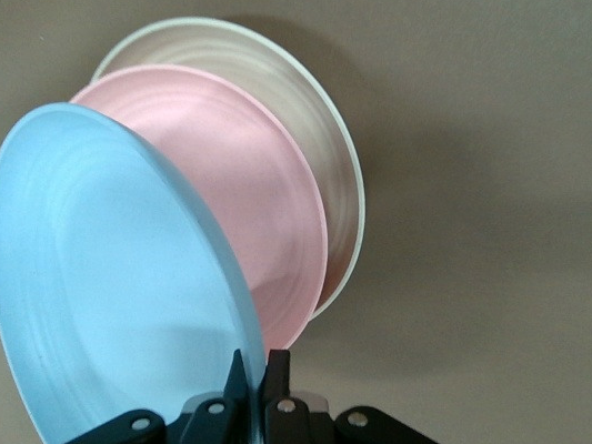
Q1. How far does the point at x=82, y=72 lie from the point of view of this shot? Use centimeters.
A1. 29.4

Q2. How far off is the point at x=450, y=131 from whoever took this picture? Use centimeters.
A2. 22.0

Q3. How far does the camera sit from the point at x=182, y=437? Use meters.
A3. 0.104

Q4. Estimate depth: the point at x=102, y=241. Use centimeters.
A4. 20.8

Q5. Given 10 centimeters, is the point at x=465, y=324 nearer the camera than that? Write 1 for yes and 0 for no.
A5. 0

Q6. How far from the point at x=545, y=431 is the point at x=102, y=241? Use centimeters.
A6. 26.7

